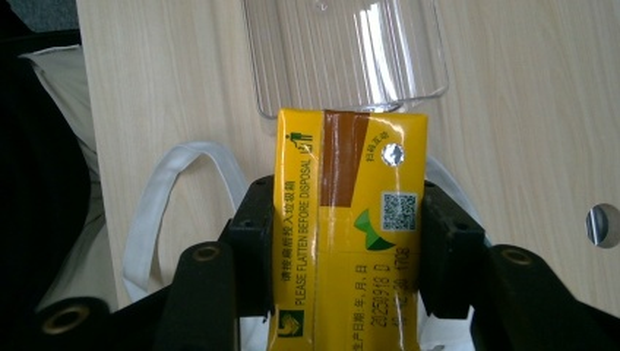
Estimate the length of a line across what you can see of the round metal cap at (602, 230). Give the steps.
True span ≈ 4.9 cm
Edges: (602, 204), (602, 247)
Span in the image = 247 − 204 = 43 px
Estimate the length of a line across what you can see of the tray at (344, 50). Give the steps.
True span ≈ 20.4 cm
Edges: (251, 60), (442, 46)
Span in the image = √((442 − 251)² + (60 − 46)²) = 192 px
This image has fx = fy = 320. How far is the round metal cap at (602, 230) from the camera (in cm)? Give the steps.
Distance from the camera = focal length × true span / span in the image = 320 × 4.9 / 43 = 36.5 cm
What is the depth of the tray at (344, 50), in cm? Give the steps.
Distance from the camera = focal length × true span / span in the image = 320 × 20.4 / 192 = 34.0 cm
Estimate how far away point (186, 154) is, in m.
0.286
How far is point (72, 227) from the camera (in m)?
0.365
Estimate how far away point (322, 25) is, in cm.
32.8
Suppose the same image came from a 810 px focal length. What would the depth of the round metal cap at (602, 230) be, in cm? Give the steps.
Distance from the camera = focal length × true span / span in the image = 810 × 4.9 / 43 = 92.3 cm
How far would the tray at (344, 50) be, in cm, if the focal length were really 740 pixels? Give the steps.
Distance from the camera = focal length × true span / span in the image = 740 × 20.4 / 192 = 78.6 cm
